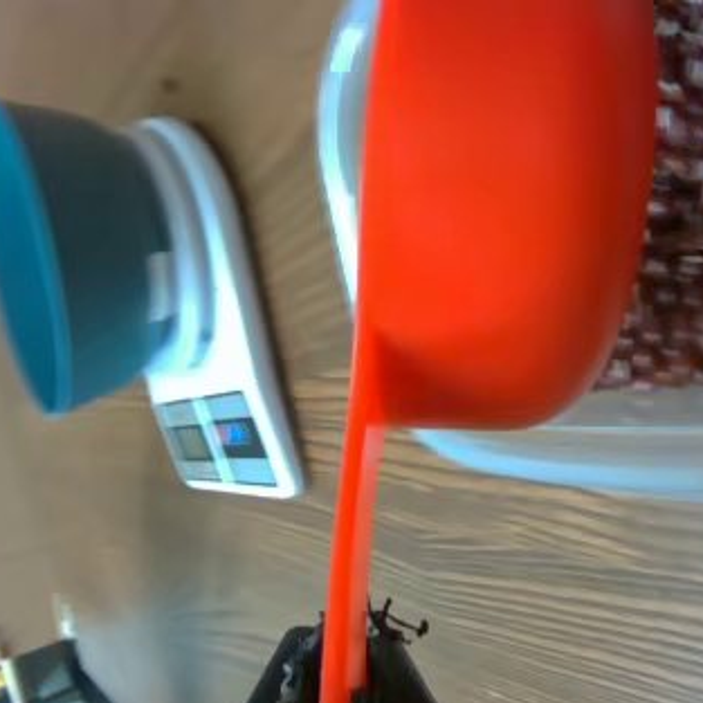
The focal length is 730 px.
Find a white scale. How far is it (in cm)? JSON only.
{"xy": [214, 385], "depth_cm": 40.7}
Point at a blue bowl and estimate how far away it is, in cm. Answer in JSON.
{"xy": [64, 192], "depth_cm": 32.2}
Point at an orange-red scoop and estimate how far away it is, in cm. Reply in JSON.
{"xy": [508, 149], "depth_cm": 8.5}
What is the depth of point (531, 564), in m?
0.266
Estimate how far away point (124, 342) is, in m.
0.360
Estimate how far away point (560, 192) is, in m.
0.086
